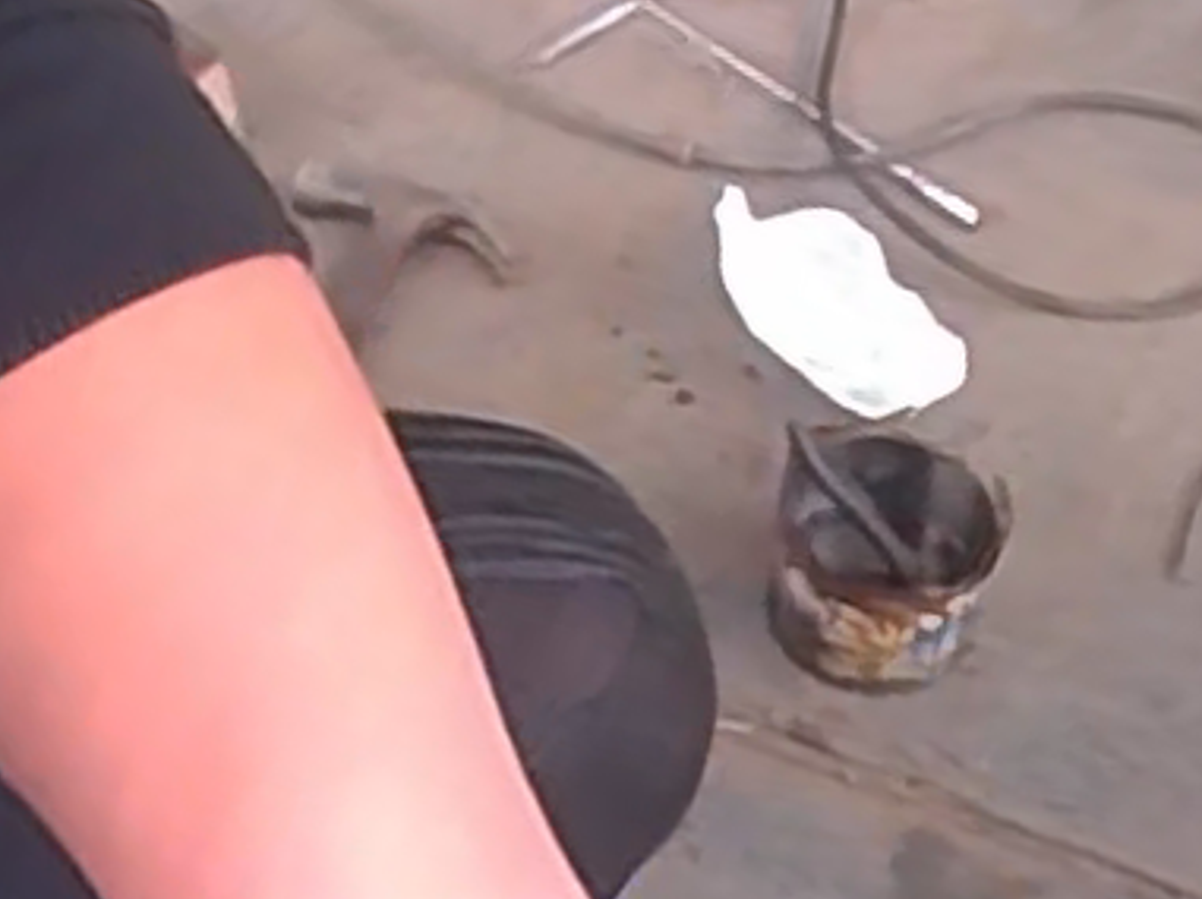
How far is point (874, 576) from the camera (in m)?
0.902
